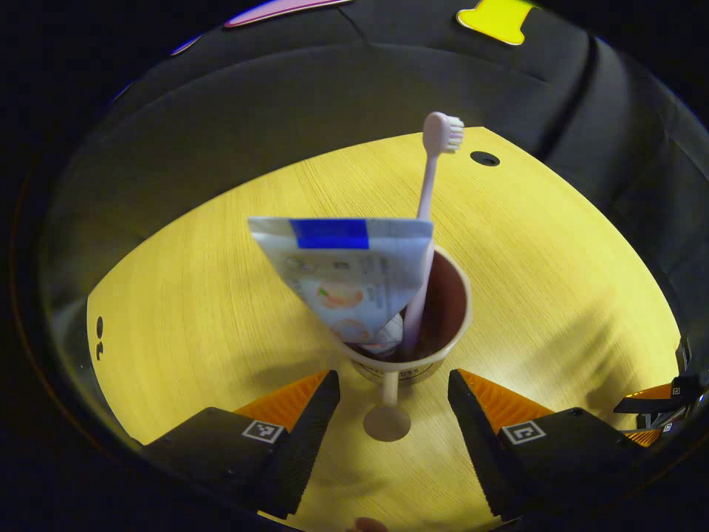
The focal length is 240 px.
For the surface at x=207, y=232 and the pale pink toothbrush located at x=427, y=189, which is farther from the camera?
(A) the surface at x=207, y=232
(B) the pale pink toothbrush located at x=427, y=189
(A)
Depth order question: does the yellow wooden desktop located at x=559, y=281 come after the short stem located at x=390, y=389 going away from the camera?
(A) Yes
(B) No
(A)
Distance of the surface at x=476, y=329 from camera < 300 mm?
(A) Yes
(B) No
(A)
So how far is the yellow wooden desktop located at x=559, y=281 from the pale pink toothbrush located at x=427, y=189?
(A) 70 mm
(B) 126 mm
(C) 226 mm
(C)
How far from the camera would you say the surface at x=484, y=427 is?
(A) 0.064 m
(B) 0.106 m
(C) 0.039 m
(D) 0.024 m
(A)
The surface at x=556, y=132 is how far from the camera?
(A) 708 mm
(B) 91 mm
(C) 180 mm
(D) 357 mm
(D)
